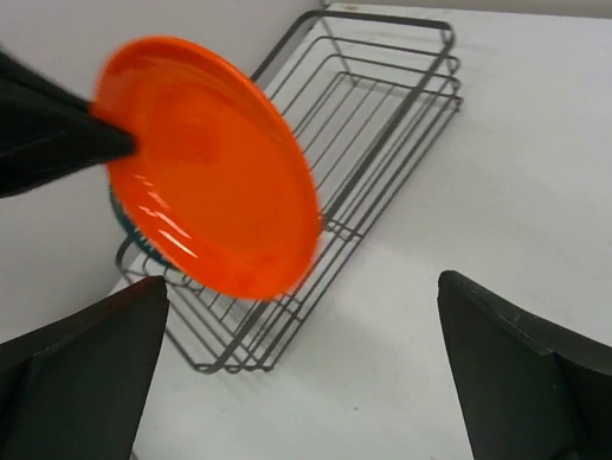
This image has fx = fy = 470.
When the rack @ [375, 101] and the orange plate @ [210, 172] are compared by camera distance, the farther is the rack.
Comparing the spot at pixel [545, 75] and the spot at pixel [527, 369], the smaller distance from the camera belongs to the spot at pixel [527, 369].
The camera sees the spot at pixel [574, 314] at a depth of 36.7 centimetres.
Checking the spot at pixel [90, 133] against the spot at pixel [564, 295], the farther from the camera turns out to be the spot at pixel [564, 295].
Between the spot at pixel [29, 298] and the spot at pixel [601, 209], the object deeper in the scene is the spot at pixel [29, 298].
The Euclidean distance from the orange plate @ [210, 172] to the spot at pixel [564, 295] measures 30.3 centimetres.
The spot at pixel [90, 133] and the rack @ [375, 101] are 42.8 centimetres apart.
